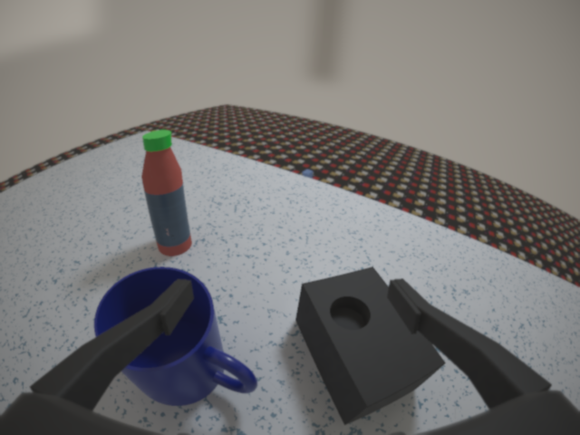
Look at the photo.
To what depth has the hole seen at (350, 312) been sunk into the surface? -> 1.5 cm
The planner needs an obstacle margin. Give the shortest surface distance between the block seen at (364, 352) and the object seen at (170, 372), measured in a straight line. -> 5.4 cm
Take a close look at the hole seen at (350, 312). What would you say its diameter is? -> 3.2 cm
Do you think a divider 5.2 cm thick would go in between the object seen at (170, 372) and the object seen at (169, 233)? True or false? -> true
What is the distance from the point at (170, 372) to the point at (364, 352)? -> 12.3 cm
